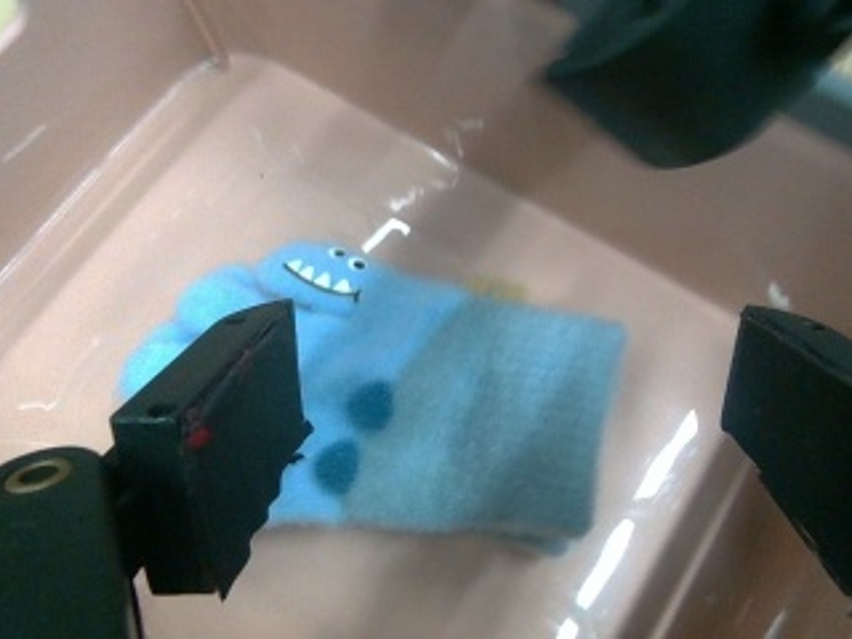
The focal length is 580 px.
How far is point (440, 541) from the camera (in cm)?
16.3
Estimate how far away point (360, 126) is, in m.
0.208
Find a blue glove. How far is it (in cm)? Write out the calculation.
Position in the image: (429, 400)
Edges: (342, 523), (389, 269)
Apparent span = √((389 - 342)² + (523 - 269)²) = 258 px
Physical span ≈ 6.8 cm
Distance from the camera = focal length × physical span / apparent span = 580 × 6.8 / 258 = 15.3 cm
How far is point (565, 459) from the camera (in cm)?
13.2
